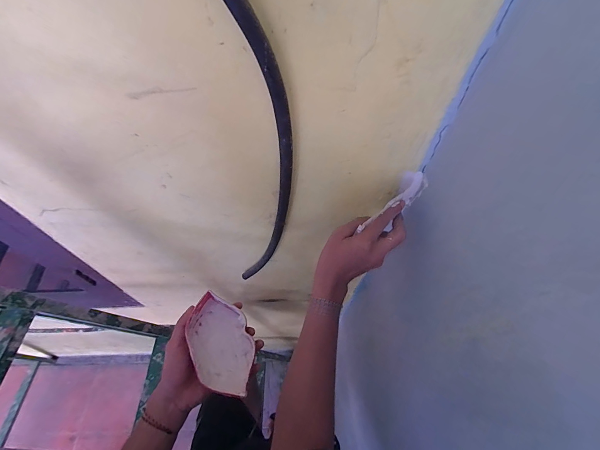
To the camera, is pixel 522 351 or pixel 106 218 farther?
pixel 106 218

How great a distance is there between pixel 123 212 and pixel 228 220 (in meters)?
0.170

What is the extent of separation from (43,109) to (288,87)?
0.276m

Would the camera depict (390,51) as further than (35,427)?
No

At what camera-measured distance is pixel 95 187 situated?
437mm

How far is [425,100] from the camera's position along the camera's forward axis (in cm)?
33.0

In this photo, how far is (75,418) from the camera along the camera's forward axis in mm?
1373

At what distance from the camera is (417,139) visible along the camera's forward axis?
14.83 inches

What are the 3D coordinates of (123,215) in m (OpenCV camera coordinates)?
(-0.300, -0.015, 0.493)

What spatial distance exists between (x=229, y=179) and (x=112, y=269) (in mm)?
426

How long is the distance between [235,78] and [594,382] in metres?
0.443

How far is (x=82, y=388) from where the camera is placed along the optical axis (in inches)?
55.80

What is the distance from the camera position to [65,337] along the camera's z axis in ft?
4.239

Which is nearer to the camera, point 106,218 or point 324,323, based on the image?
point 324,323

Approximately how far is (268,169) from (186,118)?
0.121m

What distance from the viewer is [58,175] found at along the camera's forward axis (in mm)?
417

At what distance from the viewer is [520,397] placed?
0.304m

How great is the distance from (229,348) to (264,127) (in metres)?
0.332

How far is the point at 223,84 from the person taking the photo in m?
0.307

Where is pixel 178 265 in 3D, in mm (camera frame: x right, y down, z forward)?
(-279, 93, 667)

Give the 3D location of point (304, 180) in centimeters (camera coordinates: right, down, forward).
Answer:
(0.6, -6.8, 44.0)

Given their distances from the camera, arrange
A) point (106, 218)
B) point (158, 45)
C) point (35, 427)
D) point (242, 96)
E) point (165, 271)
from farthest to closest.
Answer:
point (35, 427), point (165, 271), point (106, 218), point (242, 96), point (158, 45)

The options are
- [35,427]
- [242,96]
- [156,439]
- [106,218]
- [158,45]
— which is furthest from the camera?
[35,427]
